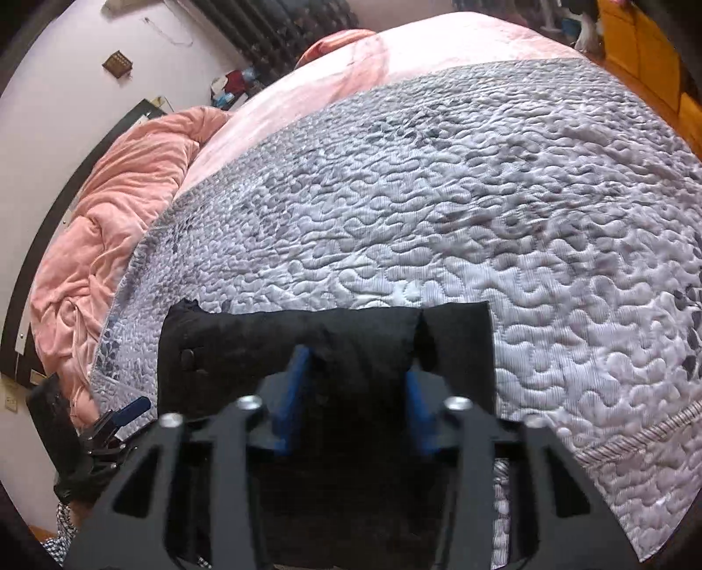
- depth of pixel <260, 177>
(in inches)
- 19.0 inches
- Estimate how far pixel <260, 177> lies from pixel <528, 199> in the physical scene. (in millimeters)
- 467 millimeters
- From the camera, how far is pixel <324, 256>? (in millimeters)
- 296 millimeters
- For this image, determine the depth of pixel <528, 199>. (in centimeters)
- 20.7 centimeters
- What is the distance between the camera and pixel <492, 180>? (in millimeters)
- 235 millimeters
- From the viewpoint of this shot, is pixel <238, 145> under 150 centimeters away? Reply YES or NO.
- YES
